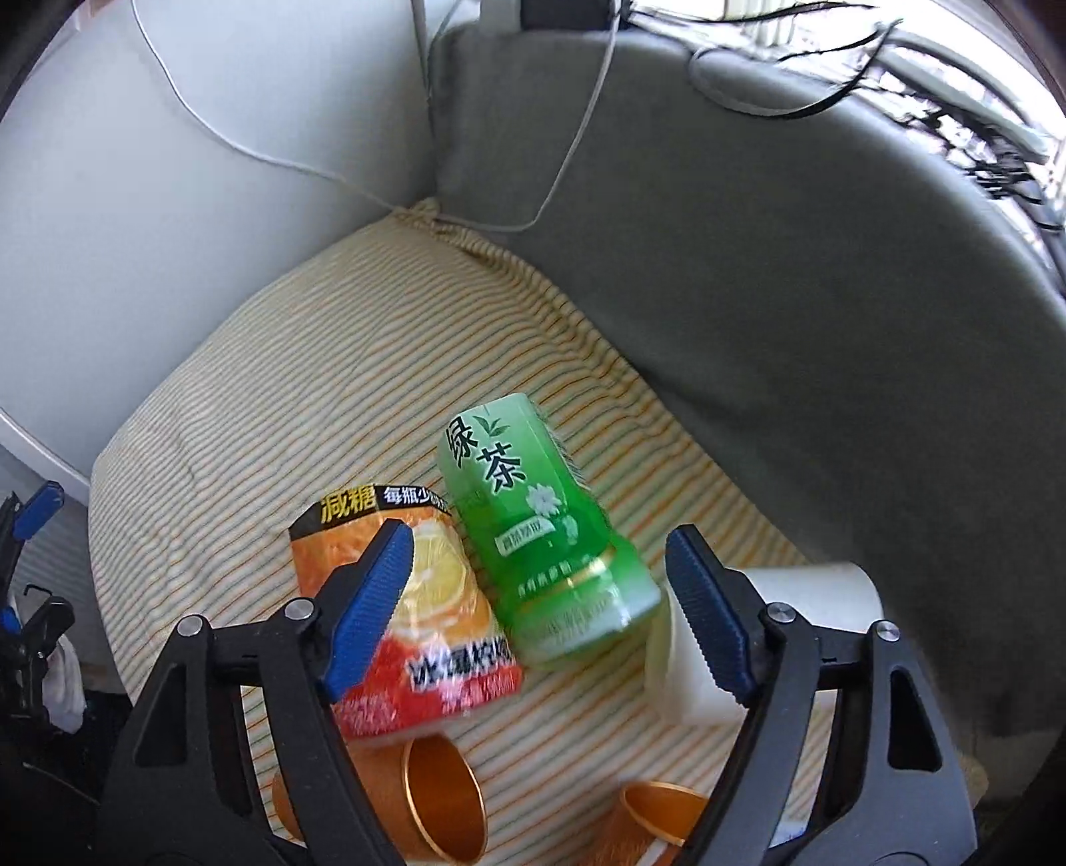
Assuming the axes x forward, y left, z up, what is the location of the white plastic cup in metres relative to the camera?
(0.122, -0.121, -0.071)
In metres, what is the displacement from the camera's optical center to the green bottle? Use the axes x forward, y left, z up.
(0.138, -0.013, -0.057)
